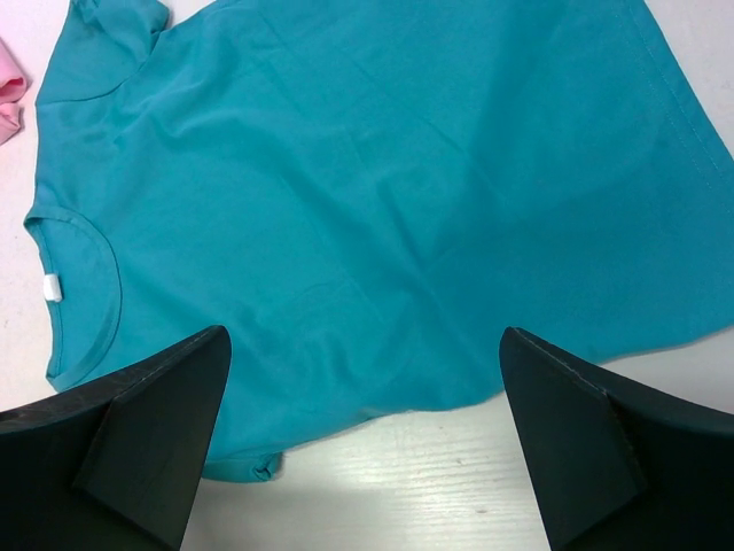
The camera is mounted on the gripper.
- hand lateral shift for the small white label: 0.298 meters to the left
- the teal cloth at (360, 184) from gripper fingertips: 0.220 meters
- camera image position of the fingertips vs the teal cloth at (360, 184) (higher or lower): lower
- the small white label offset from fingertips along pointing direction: 0.187 meters
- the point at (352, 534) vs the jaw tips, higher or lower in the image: lower
